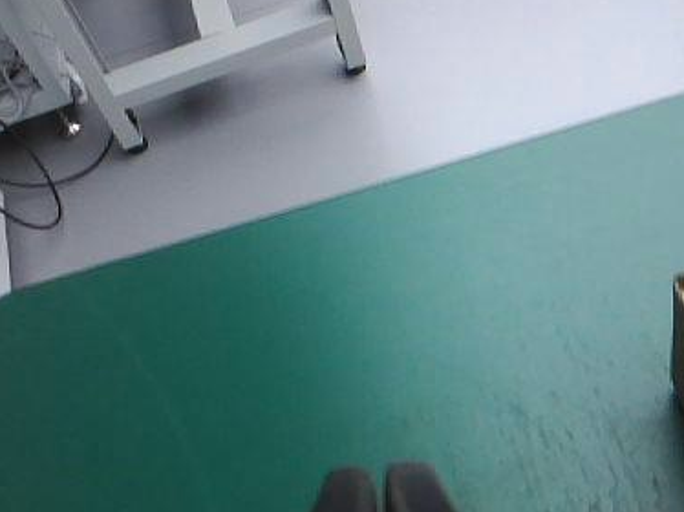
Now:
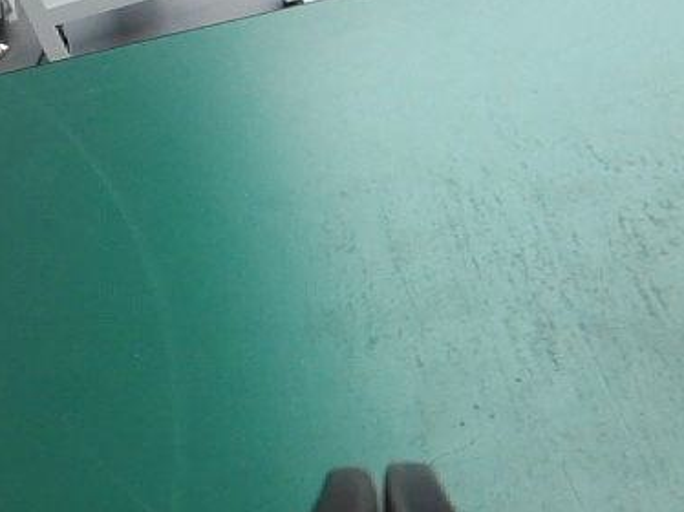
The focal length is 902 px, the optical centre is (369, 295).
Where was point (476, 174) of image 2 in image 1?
[543, 407]
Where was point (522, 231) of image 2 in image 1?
[595, 482]
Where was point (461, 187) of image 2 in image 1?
[528, 423]
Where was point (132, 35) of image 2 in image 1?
[201, 109]
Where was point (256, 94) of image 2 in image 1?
[312, 302]
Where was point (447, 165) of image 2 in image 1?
[511, 394]
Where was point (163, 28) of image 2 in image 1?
[227, 103]
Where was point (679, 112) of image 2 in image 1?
out of view
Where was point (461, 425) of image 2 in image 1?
out of view
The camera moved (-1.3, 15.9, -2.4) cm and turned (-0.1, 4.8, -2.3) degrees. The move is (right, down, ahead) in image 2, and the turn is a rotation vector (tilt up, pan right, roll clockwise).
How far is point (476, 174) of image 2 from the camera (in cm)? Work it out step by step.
Match in image 1: (543, 407)
Lens distortion: small
With the camera's turn undone = (543, 407) rotated by (0.1, -4.8, 2.3) degrees = (461, 409)
Shift in y = 409 - 174 = 235 px
Pixels from centre = 409 - 295 = 114 px
Depth = (focal length * move down - pixels from centre * move ahead) / shift = (902 * 15.9 - 114 * (-2.4)) / 235 = (14341.8 - (-273.6)) / 235 = 14615.4 / 235 = 62.2 cm
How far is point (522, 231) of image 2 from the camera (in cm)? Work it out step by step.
Match in image 1: (595, 482)
Lens distortion: small
With the camera's turn undone = (595, 482) rotated by (0.1, -4.8, 2.3) degrees = (509, 484)
Shift in y = 484 - 231 = 253 px
Pixels from centre = 484 - 295 = 189 px
Depth = (focal length * move down - pixels from centre * move ahead) / shift = (902 * 15.9 - 189 * (-2.4)) / 253 = (14341.8 - (-453.6)) / 253 = 14795.4 / 253 = 58.5 cm
